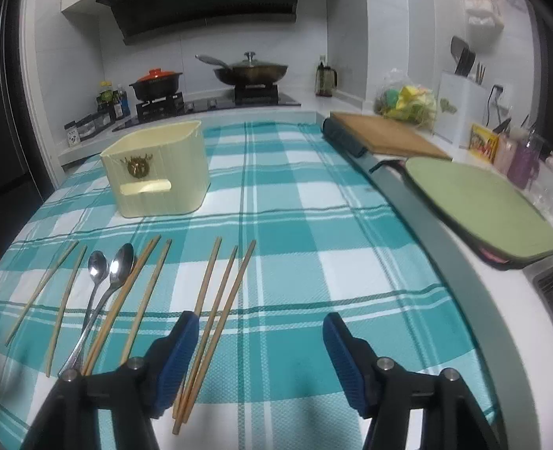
How much farther into the scene does the surface at [427, 294] lie than the surface at [369, 399]? Answer in a sentence.

In this image, the surface at [427, 294] is behind the surface at [369, 399] by roughly 182 mm.

i need the depth for the surface at [410, 337]
Answer in a sentence.

The camera is separated from the surface at [410, 337] by 200 mm.

Depth of the surface at [58, 276] from the viewer? Answer in a sentence.

The depth of the surface at [58, 276] is 255 mm.

Tell me the distance between the surface at [380, 385] and the surface at [234, 174]. Answer in a sentence.

A string stretched from the surface at [380, 385] to the surface at [234, 174] would measure 457 mm.

